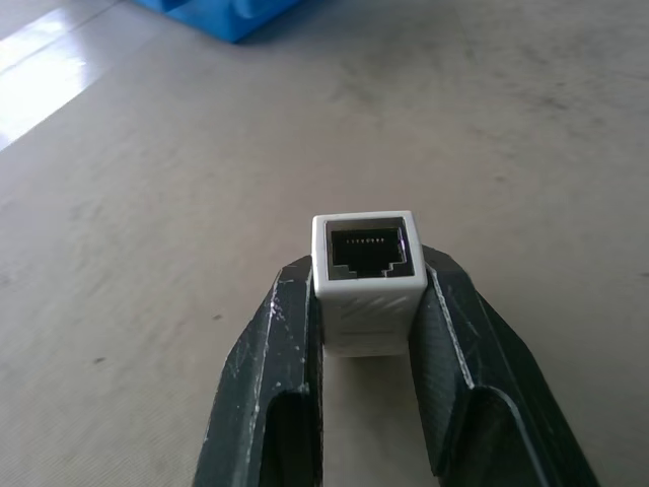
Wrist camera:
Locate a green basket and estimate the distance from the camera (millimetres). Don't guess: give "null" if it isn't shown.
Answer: null
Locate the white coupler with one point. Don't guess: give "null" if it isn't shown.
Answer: [365, 277]
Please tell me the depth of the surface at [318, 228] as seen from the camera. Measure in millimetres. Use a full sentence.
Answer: The surface at [318, 228] is at a depth of 83 mm.
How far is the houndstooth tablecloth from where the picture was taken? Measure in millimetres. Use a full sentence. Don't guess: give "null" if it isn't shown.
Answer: null
